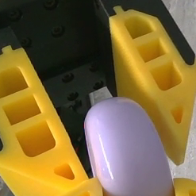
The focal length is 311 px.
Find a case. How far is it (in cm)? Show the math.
Pixel: (124, 165)
Edge pixels: (100, 182), (168, 163)
Size in the image = √((168 − 100)² + (182 − 163)²) = 71 px
True size ≈ 1.8 cm
Depth = focal length × true size ÷ size in the image = 311 × 1.8 ÷ 71 = 7.9 cm
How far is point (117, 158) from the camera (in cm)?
7.9
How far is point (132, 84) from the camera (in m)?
0.12
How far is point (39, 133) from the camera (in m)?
0.10
